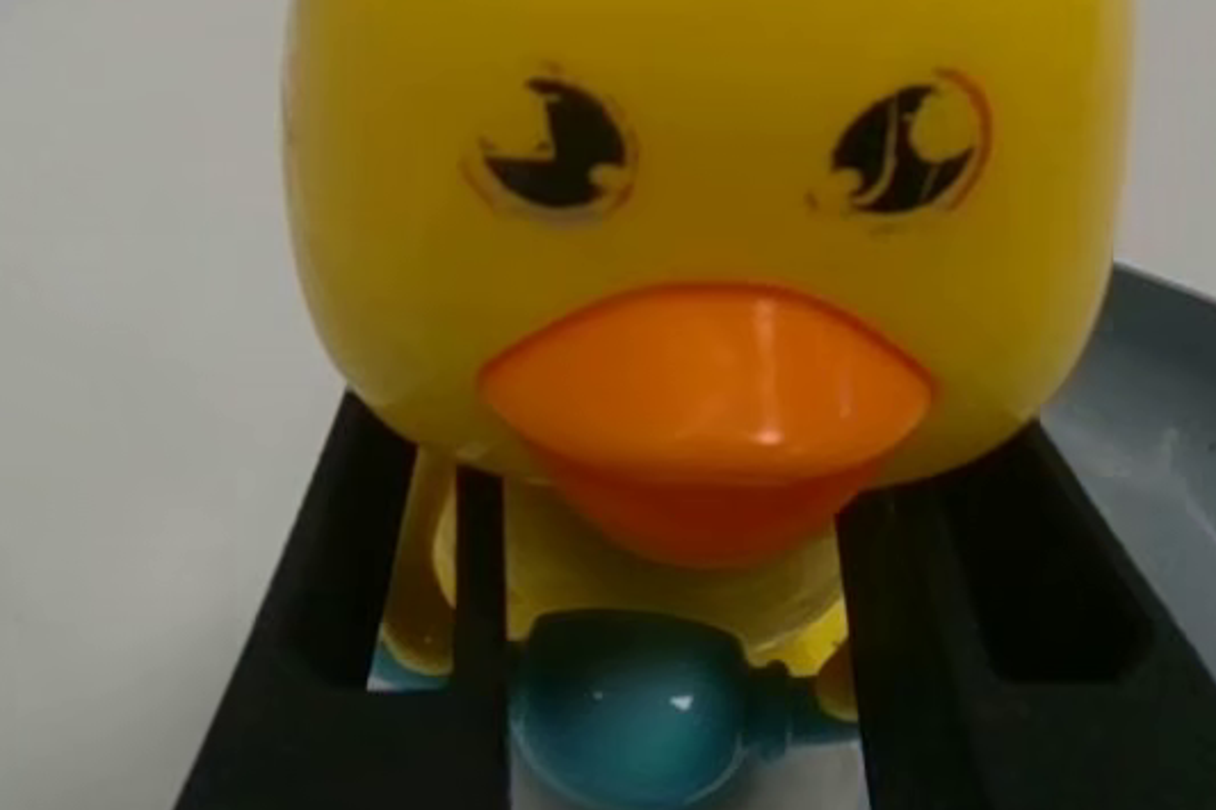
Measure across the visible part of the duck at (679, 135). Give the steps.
Physical size ≈ 4.9 cm
Opposite edges: (284, 135), (1123, 135)
Size in pixels = 1123 − 284 = 839 px
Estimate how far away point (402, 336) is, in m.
0.088
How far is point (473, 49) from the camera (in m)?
0.078
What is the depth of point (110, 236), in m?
0.310
